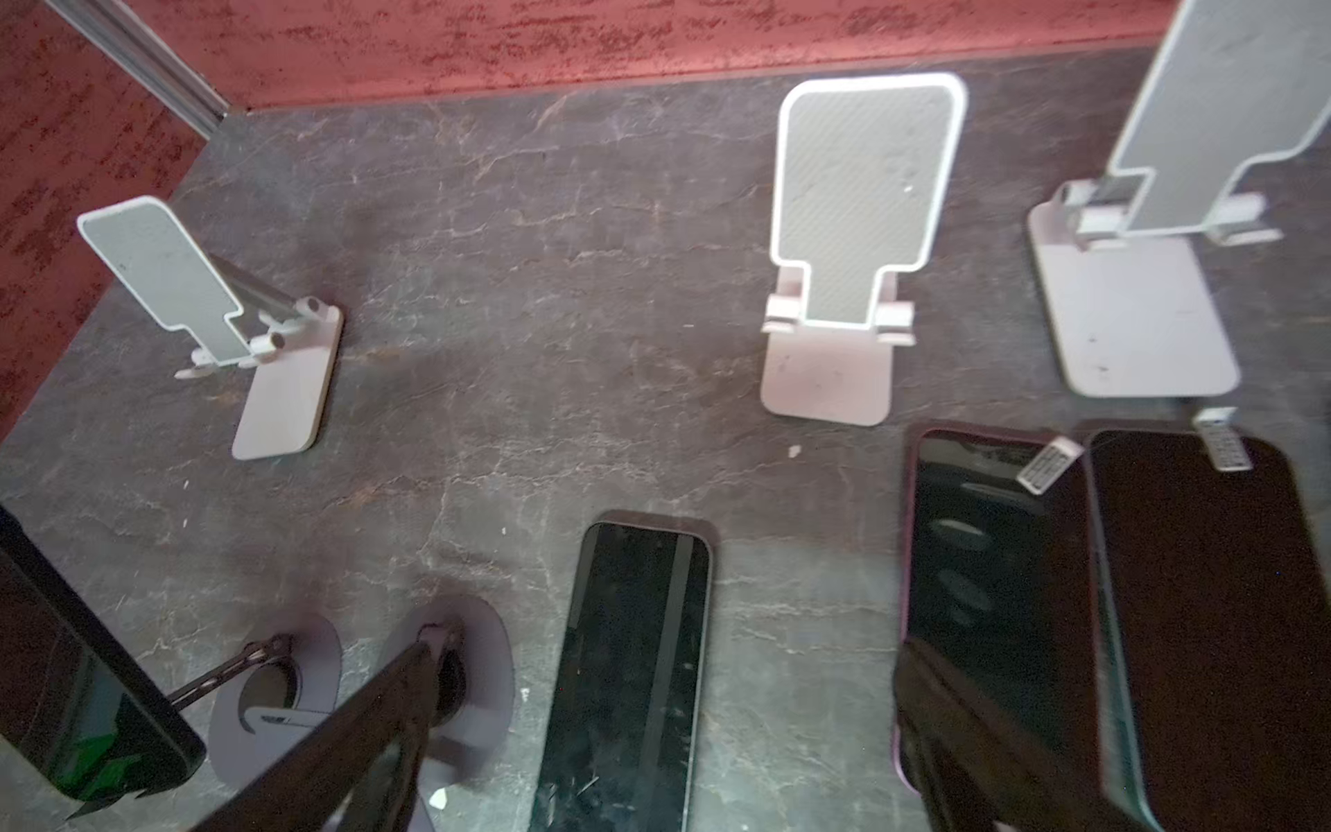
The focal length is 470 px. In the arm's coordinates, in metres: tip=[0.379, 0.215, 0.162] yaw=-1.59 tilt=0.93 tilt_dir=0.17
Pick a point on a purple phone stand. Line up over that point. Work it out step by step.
Purple phone stand: at (320, 653)
Going straight down, the gripper lands at: (736, 660)
Gap right in the picture ≈ -0.238 m
Gap up in the picture ≈ 0.000 m
Picture right, in the arm's axes = (cos(yaw), sin(yaw)) = (cos(-1.59), sin(-1.59)) = (-0.019, -1.000)
Picture up, in the arm's axes = (-sin(yaw), cos(yaw)) = (1.000, -0.019)
Move = gap right * picture right + gap up * picture up = -0.238 * (-0.019, -1.000) + 0.000 * (1.000, -0.019) = (0.005, 0.238) m
New position = tip + move = (0.379, 0.215) + (0.005, 0.238) = (0.384, 0.453) m
Length of the move = sqrt(0.005^2 + 0.238^2) = 0.238 m
Already lined up (within 0.02 m)? 0.238 >= 0.02, so no
